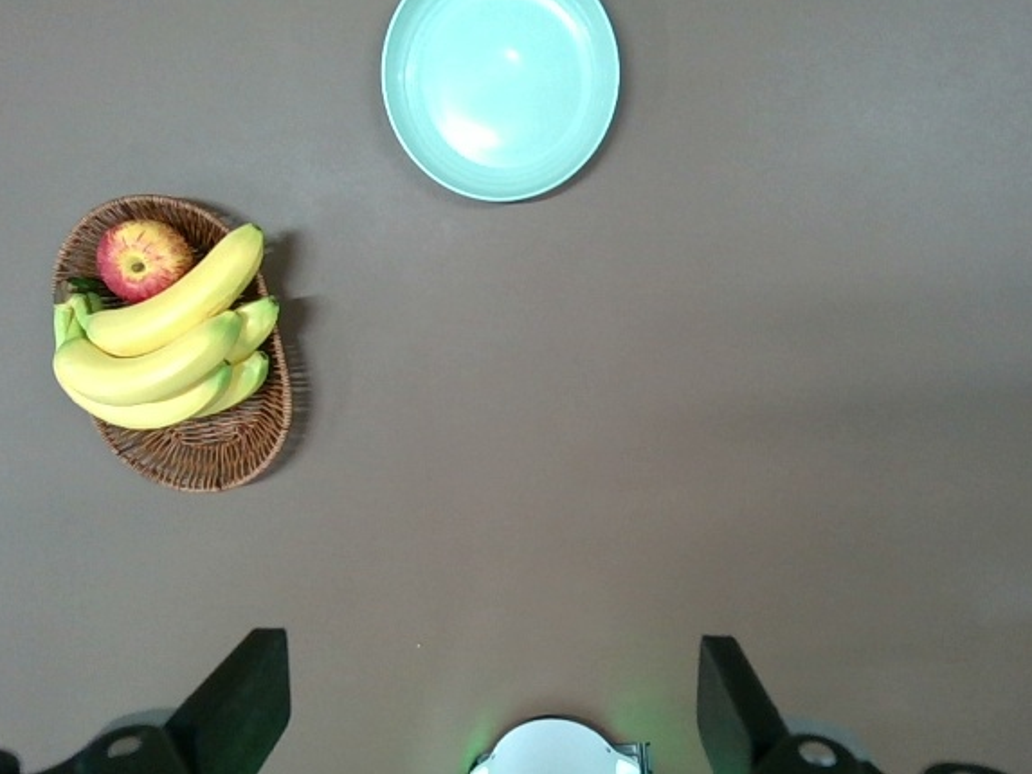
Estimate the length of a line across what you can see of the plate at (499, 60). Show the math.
Physical size ≈ 19.7 cm
Edge pixels: (382, 86), (618, 86)
Size in the image = 618 - 382 = 236 px
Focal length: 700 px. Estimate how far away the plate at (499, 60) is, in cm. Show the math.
Depth = focal length · physical size / size in the image = 700 · 19.7 / 236 = 58.4 cm
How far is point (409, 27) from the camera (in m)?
0.578
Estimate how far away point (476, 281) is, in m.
0.643
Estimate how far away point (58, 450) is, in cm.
70.8
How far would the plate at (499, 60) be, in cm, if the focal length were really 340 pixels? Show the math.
Depth = focal length · physical size / size in the image = 340 · 19.7 / 236 = 28.4 cm
